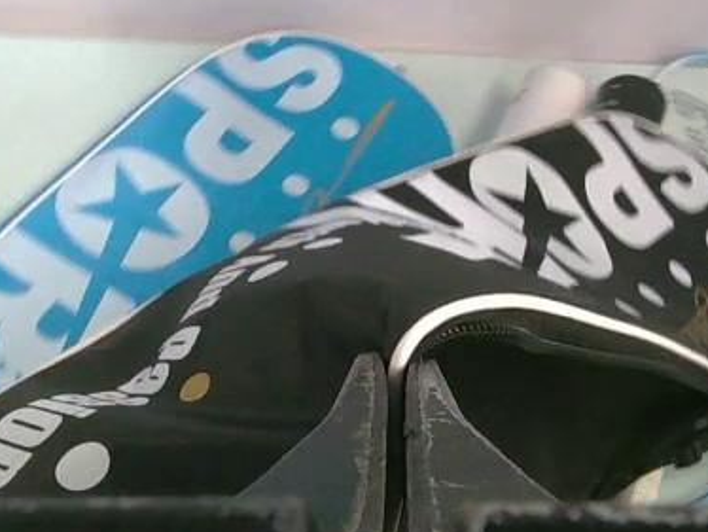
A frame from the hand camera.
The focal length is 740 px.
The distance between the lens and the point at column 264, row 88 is 0.62 m.
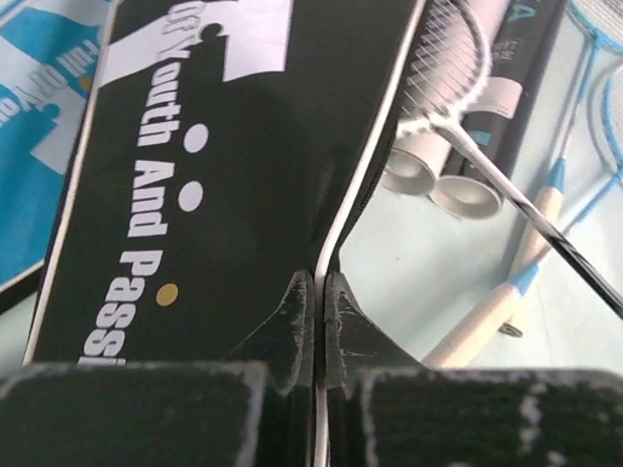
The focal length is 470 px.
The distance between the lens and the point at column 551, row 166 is 0.51 m.
